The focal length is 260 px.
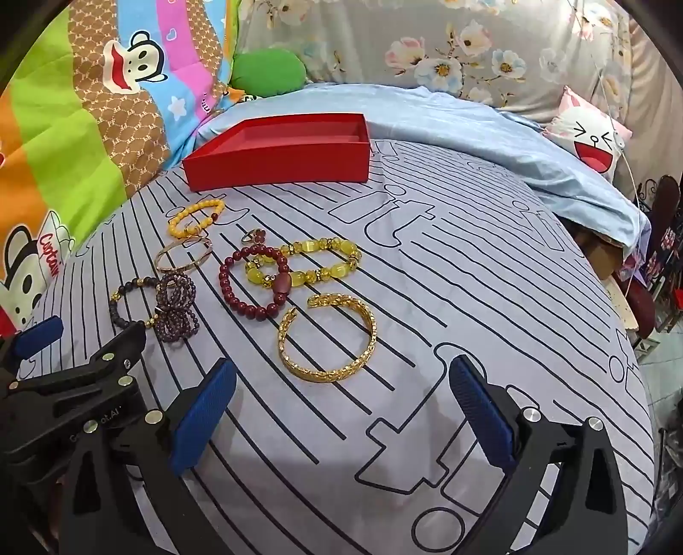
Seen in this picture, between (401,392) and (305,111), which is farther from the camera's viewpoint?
(305,111)

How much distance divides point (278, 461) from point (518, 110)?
4.774 ft

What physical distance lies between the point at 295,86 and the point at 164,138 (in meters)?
0.79

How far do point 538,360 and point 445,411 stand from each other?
79 millimetres

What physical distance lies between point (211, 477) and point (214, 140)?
434mm

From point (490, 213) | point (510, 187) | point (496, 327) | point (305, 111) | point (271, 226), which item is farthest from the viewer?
point (305, 111)

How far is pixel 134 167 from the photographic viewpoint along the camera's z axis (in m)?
0.32

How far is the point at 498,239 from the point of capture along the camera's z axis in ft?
0.74

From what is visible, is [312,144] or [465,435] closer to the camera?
[465,435]

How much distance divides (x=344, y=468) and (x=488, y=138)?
632 millimetres

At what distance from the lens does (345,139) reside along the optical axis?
44.1 cm

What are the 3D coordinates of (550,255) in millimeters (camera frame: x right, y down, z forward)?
(216, -33, 211)

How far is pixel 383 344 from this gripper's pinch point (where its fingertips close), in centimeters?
3.2

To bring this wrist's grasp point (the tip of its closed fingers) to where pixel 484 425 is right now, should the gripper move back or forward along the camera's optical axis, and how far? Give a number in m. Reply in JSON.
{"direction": "back", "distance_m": 0.053}

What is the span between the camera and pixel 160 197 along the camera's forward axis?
0.998 ft

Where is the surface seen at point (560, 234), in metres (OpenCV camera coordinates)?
(0.273, -0.066, 0.244)

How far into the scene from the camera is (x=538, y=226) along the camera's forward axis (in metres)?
0.25

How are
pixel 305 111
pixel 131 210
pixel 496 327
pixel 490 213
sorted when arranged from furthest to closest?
1. pixel 305 111
2. pixel 131 210
3. pixel 490 213
4. pixel 496 327

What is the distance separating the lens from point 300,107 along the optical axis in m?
0.56

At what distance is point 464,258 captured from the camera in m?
0.20

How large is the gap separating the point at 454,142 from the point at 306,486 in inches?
21.69

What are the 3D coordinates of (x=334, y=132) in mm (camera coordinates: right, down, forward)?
(-17, -303, 454)

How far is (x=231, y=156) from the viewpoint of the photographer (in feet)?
0.89

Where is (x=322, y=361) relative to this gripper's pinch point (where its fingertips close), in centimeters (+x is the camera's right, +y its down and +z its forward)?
(-1.3, 0.5, 1.6)

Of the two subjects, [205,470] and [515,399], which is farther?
[515,399]

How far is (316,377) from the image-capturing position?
13.5cm

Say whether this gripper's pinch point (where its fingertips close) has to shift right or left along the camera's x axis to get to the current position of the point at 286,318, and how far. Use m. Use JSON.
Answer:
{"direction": "left", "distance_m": 0.036}
